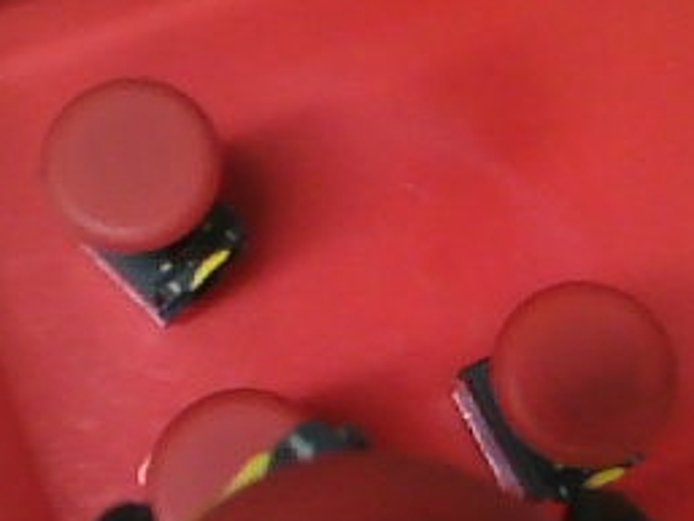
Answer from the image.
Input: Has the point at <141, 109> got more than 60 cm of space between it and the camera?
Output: nope
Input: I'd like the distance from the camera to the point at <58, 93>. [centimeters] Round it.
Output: 36 cm
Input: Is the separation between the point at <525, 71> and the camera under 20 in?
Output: yep
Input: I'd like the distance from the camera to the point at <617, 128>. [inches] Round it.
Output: 14 in
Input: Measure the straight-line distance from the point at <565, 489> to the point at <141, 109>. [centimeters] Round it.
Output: 13 cm
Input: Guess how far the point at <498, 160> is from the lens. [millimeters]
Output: 364 mm
